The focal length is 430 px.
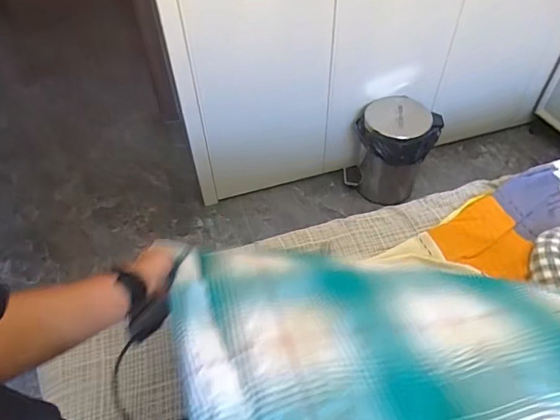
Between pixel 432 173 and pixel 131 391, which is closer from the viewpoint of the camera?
pixel 131 391

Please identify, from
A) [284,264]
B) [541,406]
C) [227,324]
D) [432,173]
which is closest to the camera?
[541,406]

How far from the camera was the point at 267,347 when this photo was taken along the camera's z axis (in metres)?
0.401

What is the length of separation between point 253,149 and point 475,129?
0.907 meters

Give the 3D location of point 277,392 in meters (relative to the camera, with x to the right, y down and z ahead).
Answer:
(-0.002, 0.153, 0.362)

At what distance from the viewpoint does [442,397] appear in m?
0.353

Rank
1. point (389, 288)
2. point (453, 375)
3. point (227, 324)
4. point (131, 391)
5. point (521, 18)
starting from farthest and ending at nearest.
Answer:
point (521, 18) > point (131, 391) > point (389, 288) > point (227, 324) > point (453, 375)

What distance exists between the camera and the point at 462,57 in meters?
1.424

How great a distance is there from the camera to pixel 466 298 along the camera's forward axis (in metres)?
0.488

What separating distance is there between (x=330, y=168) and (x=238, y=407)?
1.301 metres

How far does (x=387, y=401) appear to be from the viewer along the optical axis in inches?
13.79

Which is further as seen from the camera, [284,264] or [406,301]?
[284,264]

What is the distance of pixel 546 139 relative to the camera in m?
1.665

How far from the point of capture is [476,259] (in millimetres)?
845

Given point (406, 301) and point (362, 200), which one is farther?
point (362, 200)

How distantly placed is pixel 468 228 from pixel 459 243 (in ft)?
0.151

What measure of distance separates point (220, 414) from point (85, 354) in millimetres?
463

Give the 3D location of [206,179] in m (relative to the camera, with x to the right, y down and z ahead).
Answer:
(-0.265, -0.108, 1.557)

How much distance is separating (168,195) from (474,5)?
120.9 centimetres

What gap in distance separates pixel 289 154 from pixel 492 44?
0.768 meters

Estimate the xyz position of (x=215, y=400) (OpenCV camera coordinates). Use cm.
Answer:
(-5.5, 16.3, 36.9)

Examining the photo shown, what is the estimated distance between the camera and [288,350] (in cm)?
39.7

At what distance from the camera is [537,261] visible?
2.694ft
